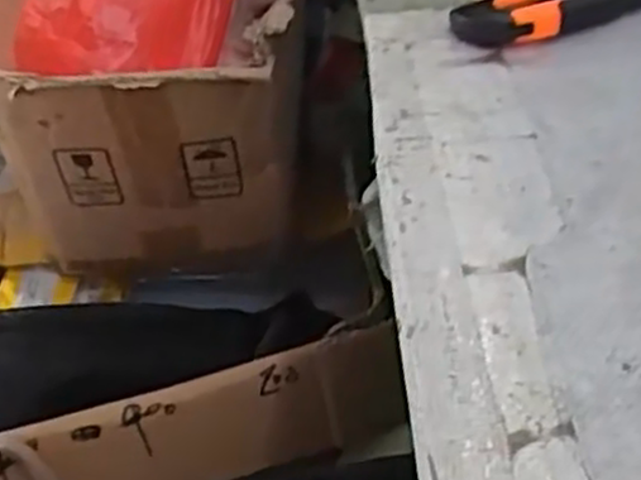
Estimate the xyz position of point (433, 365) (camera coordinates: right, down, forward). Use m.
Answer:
(0.040, 0.045, 0.334)

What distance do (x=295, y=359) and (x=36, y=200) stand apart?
0.803 ft

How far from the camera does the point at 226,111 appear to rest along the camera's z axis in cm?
66.1

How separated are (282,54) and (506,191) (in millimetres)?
295

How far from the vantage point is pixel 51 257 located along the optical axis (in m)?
0.82

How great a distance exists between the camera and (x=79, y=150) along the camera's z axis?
0.69 m

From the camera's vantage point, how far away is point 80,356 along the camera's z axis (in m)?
0.75

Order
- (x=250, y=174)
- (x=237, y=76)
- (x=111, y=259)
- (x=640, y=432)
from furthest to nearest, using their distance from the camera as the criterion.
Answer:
1. (x=111, y=259)
2. (x=250, y=174)
3. (x=237, y=76)
4. (x=640, y=432)

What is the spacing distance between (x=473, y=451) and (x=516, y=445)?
0.047ft

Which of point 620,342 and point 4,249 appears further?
point 4,249

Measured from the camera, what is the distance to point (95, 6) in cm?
70.2

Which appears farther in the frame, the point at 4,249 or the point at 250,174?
the point at 4,249

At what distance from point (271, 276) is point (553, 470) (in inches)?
23.22

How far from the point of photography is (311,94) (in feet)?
2.69

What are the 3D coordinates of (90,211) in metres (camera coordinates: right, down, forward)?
(-0.181, -0.022, 0.749)

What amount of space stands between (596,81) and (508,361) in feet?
0.61

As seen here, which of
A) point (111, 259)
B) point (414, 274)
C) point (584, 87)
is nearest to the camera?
point (414, 274)

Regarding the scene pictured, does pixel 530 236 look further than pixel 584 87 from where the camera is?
No

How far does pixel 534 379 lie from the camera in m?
0.33

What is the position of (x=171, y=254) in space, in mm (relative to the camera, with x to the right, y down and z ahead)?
(-124, 12, 789)

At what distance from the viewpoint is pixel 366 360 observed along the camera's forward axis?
712mm

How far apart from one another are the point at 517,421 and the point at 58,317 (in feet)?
1.71

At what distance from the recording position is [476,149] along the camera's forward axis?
0.41 metres
